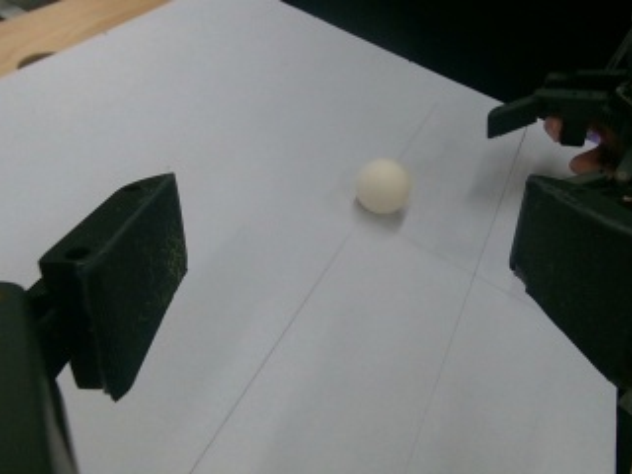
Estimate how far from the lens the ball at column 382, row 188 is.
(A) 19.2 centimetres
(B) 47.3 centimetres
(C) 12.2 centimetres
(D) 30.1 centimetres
D
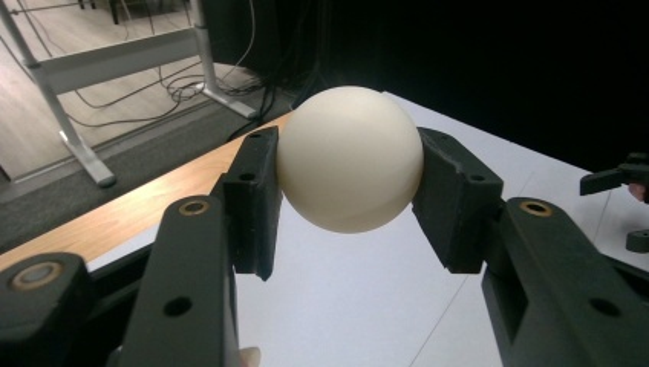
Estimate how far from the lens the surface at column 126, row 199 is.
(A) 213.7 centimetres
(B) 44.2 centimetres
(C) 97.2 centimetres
B
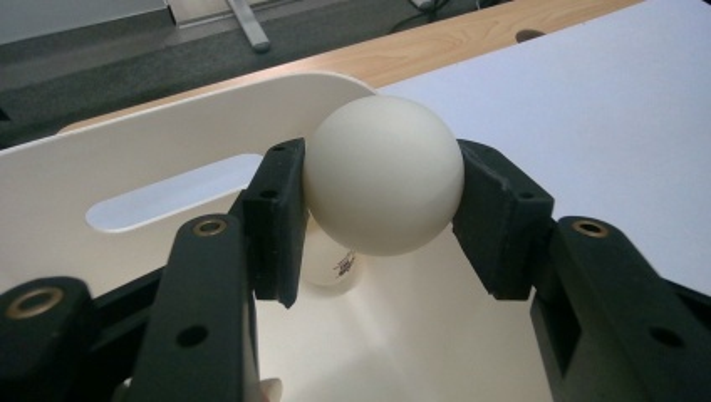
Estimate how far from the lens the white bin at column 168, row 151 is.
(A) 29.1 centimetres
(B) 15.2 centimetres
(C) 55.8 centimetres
B
